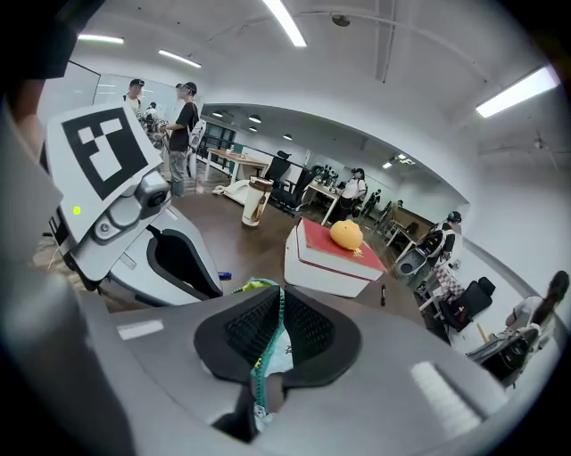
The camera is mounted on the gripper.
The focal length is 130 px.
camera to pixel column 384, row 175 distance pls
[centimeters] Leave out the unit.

437.0

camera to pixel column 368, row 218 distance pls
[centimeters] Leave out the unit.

509.0

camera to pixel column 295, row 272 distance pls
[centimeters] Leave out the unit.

33.7

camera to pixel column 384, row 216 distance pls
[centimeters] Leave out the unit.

456.2

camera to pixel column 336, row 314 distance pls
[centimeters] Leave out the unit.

6.0

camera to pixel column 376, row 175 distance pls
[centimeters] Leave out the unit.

450.0

